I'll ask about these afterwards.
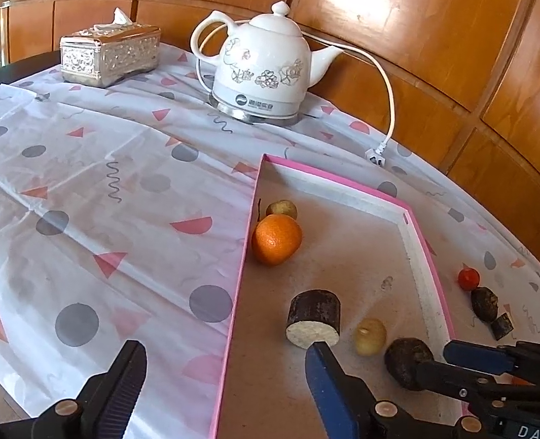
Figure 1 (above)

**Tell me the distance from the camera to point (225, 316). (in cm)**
Roughly 20.4 centimeters.

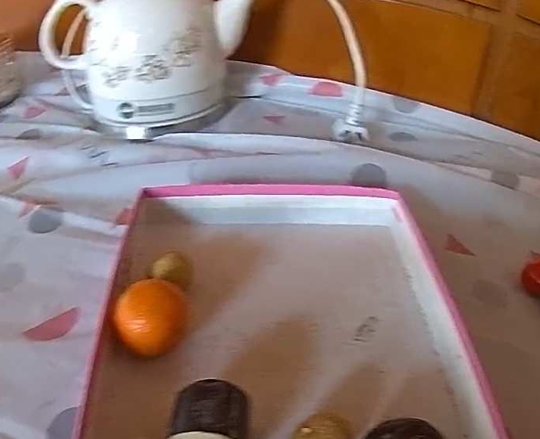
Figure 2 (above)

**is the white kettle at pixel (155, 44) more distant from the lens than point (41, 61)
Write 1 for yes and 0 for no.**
0

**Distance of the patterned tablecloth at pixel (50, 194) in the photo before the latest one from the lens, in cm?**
The depth is 23.8 centimeters.

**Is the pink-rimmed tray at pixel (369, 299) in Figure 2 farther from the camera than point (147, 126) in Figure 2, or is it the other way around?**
I think point (147, 126) in Figure 2.

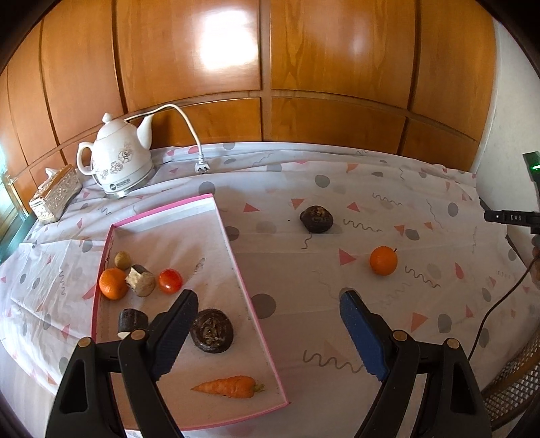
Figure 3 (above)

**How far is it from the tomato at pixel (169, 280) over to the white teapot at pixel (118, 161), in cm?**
It comes to 32.1 centimeters.

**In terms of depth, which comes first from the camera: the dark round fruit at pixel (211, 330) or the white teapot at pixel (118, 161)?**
The dark round fruit, by the look of it.

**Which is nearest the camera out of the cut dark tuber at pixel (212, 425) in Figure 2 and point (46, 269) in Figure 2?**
The cut dark tuber at pixel (212, 425) in Figure 2 is in front.

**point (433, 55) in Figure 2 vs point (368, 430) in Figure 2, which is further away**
Point (433, 55) in Figure 2 is further away.

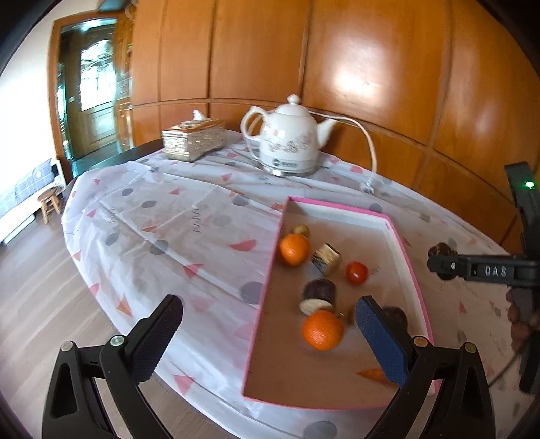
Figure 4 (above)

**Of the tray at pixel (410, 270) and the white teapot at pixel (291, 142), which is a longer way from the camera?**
That would be the white teapot.

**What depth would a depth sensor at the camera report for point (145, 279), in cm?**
Looks like 22.3 centimeters.

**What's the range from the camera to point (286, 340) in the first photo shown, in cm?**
It's 20.3 centimeters away.

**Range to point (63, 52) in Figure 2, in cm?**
That's 54.3 centimeters.

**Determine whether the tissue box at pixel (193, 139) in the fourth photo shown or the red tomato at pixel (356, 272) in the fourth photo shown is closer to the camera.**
The red tomato.

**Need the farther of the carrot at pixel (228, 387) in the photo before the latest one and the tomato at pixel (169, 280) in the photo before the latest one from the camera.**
I'd go with the tomato.

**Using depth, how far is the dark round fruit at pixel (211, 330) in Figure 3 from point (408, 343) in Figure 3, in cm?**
About 16.0 centimeters.

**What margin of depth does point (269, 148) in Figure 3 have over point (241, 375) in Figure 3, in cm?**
Roughly 31.1 centimeters.

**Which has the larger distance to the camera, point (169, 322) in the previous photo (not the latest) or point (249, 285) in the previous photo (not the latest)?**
Point (249, 285) in the previous photo (not the latest) is the more distant one.

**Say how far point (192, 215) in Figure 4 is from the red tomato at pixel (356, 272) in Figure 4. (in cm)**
Just about 26.7 centimeters.

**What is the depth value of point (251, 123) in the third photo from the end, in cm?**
Around 50.5 centimeters.

